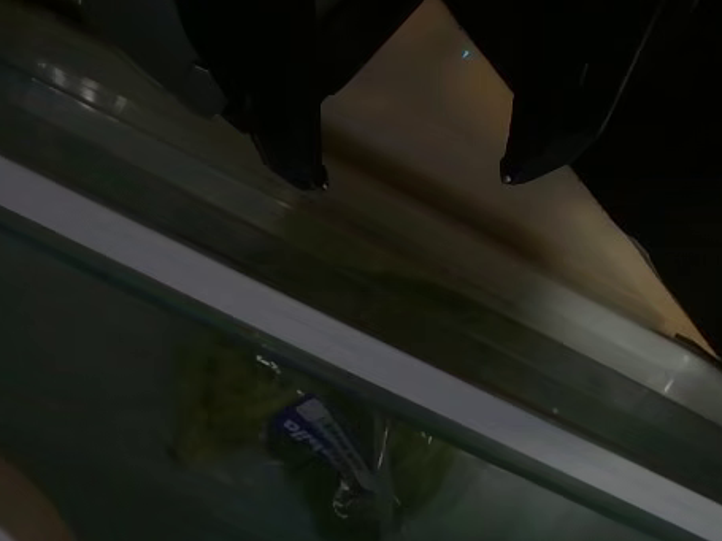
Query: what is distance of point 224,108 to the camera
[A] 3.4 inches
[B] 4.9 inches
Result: A
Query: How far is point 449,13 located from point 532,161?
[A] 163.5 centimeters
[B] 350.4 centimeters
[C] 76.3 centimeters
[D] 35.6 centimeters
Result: D
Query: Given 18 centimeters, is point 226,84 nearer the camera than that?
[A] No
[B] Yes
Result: B
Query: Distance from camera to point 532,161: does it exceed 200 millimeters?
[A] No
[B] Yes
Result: A
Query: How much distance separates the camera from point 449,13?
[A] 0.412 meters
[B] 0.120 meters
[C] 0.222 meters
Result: A
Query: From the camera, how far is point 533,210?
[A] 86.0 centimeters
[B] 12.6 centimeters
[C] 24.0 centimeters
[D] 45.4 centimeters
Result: D
